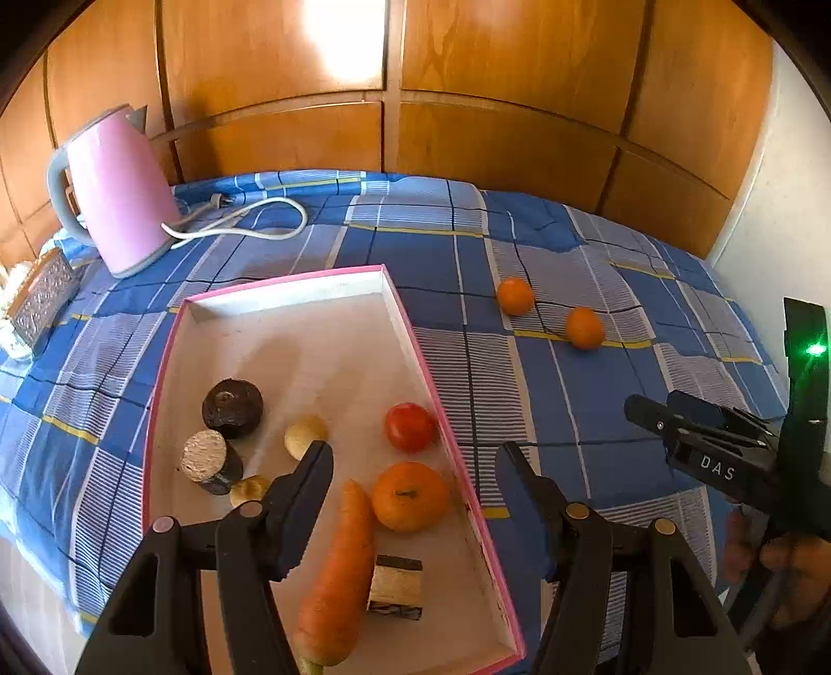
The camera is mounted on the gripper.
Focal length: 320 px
1. Mirror the photo across its vertical centre line. From the orange seen at (514, 296), which way is the carrot now, right or left?
(1) right
(2) left
(1)
2. Suppose an object were set at the exact midpoint of the orange seen at (514, 296) and the carrot. Would it show up left of the orange seen at (514, 296) in the image?
(1) no
(2) yes
(2)
3. If the screen darkens row by row starting at the bottom, which of the carrot or the orange seen at (514, 296) goes dark first?
(1) the orange
(2) the carrot
(2)
4. If the camera's view of one object were obstructed by the other after lining them up, which would be doing the obstructing, the orange seen at (514, 296) or the carrot?
(1) the carrot
(2) the orange
(1)
5. With y measured upward from the image's bottom edge, is the y of the orange seen at (514, 296) less than the y of the carrot?
(1) yes
(2) no
(2)
